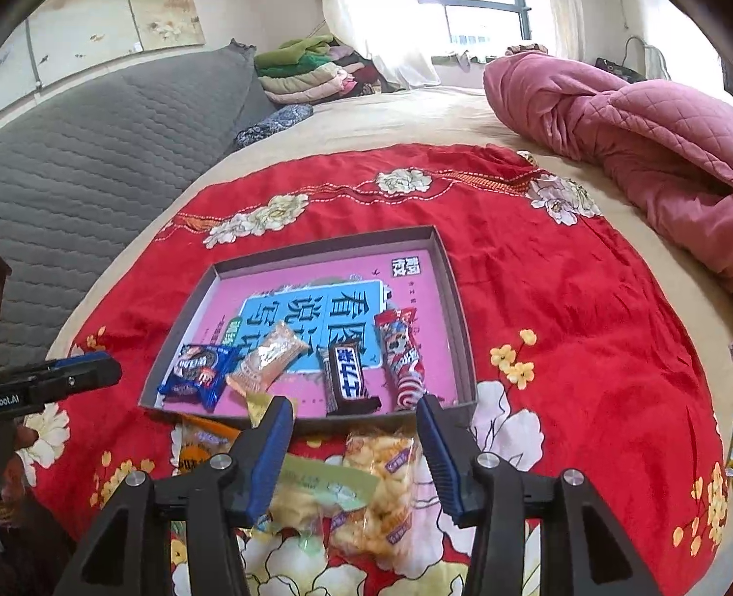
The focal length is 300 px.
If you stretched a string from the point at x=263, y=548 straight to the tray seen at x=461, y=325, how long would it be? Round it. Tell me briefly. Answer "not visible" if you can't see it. Close to 9 in.
